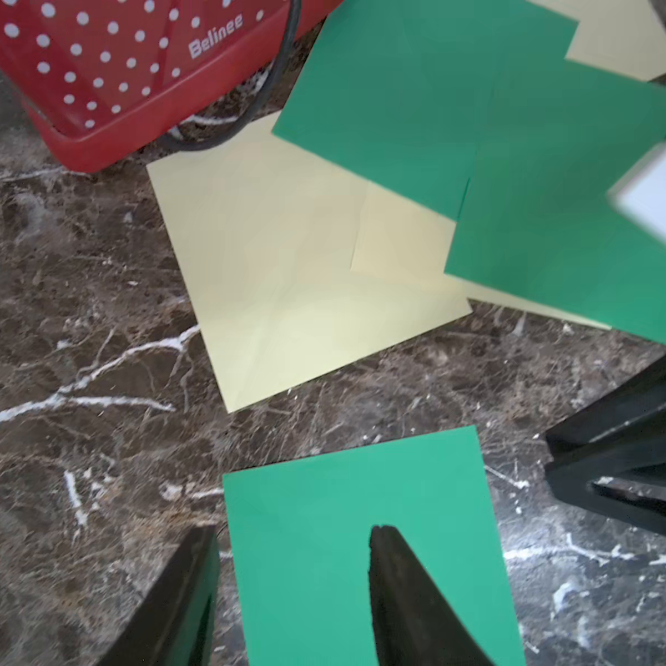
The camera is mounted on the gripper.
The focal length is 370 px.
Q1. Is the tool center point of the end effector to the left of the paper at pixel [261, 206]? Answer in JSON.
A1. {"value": false}

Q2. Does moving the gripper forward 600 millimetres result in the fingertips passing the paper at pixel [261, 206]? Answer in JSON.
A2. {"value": true}

